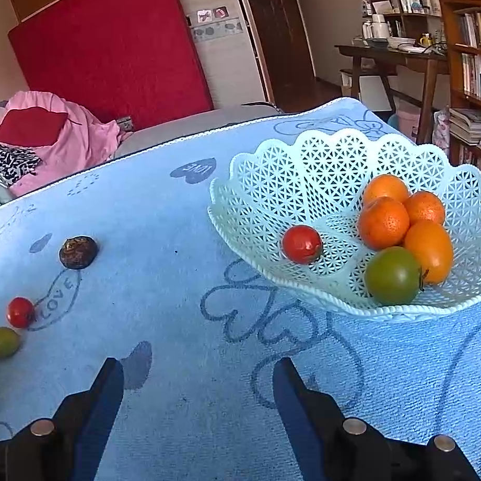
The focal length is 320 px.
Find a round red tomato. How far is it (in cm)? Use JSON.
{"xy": [302, 242], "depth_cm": 20.5}
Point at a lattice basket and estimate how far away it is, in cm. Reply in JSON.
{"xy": [313, 181], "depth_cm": 26.0}
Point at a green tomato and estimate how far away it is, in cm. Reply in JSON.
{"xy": [395, 273], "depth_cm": 15.5}
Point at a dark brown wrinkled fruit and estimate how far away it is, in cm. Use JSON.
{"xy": [78, 251], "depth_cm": 30.2}
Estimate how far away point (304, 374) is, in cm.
16.4
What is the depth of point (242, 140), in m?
0.427
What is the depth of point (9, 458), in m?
0.060
